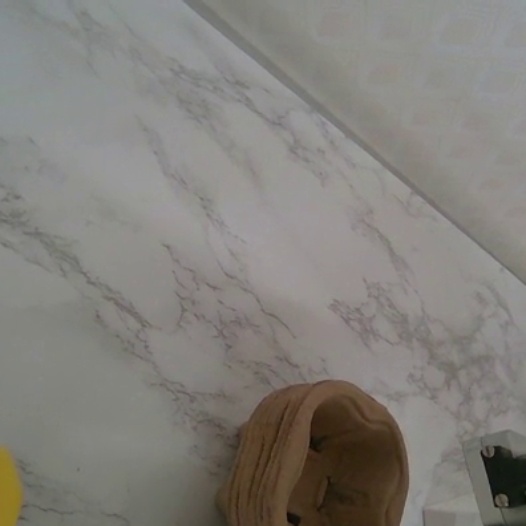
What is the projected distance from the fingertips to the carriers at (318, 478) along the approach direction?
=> I'd say 16.9cm.
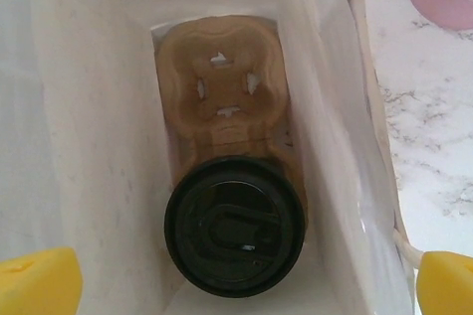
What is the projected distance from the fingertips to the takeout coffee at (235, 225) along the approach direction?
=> I'd say 11.7cm.
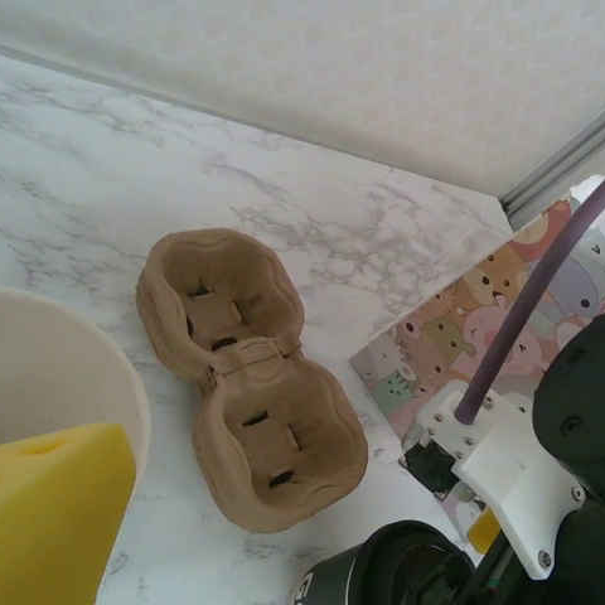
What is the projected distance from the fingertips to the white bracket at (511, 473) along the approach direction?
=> I'd say 7.1cm.
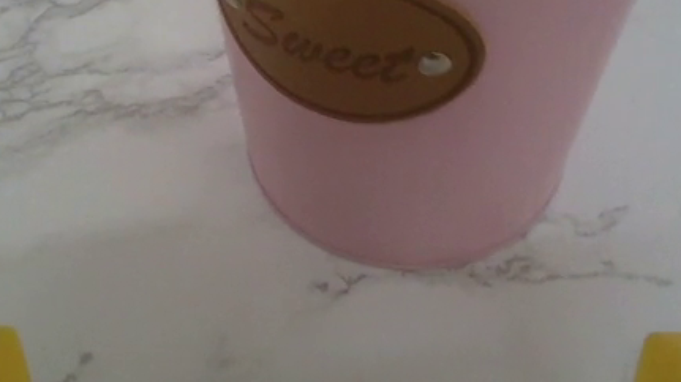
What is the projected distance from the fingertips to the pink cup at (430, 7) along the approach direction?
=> I'd say 3.2cm.
